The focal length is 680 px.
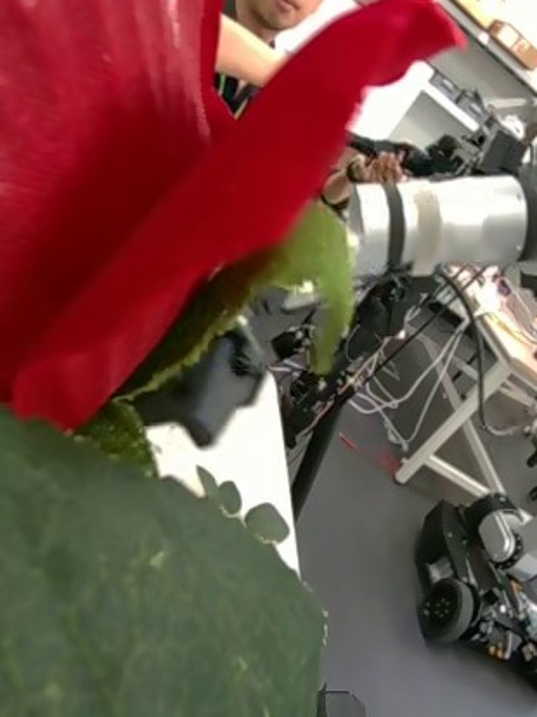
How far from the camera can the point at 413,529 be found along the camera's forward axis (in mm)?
2604

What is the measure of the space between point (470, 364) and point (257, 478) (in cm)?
389.5

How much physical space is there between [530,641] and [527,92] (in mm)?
4339

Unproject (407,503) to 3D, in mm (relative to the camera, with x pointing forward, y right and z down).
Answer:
(2753, 570, 593)

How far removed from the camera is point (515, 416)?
4570 millimetres

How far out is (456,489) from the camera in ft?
10.242

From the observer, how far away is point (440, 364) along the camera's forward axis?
394.2cm

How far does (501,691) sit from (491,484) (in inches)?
44.97

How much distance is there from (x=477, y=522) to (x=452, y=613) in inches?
18.21

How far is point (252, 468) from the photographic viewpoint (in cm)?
81.4

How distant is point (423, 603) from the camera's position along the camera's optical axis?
2.181m

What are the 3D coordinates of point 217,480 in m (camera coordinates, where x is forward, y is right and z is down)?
(0.752, -0.056, 0.136)

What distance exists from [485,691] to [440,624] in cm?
24.9

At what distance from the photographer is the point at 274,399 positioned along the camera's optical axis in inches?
39.23

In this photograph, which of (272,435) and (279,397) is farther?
(279,397)

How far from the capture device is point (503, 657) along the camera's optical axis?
217.7 cm

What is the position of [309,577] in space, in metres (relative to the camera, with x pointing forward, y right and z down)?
(2.004, 0.121, 0.653)

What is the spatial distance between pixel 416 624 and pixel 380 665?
0.973ft

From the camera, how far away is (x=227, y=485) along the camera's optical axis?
0.742 m
